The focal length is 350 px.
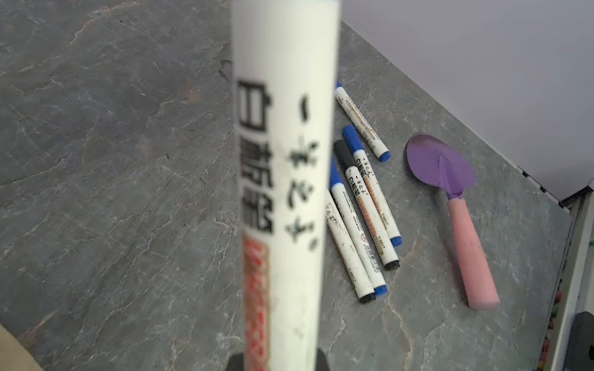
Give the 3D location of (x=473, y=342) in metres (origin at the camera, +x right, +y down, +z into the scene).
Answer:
(0.154, 0.129, 0.326)

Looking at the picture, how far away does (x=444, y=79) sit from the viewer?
527mm

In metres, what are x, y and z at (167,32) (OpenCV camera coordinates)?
(-0.152, -0.168, 0.393)

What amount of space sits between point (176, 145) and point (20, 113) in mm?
131

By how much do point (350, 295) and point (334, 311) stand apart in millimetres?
21

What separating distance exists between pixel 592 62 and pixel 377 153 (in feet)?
0.950

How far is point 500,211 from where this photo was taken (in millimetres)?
436

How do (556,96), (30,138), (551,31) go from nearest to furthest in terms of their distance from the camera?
1. (30,138)
2. (551,31)
3. (556,96)

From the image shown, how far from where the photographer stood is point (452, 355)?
31.2cm

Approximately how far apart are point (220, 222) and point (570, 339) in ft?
1.165

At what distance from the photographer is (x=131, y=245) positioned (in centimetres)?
25.7

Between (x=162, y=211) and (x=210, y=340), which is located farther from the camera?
(x=162, y=211)

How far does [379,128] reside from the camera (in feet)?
1.433

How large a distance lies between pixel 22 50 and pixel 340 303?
36.5 cm

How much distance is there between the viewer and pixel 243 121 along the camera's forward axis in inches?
1.72

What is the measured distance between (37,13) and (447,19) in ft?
1.638

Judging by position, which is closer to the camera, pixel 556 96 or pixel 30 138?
pixel 30 138

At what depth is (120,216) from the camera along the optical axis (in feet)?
0.870

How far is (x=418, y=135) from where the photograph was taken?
1.468 ft

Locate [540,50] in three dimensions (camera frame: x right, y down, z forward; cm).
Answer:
(30.3, -16.0, 45.9)

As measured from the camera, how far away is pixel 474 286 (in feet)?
1.104

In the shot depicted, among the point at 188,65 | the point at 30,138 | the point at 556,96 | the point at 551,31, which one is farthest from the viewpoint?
the point at 556,96

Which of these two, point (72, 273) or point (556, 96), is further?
point (556, 96)
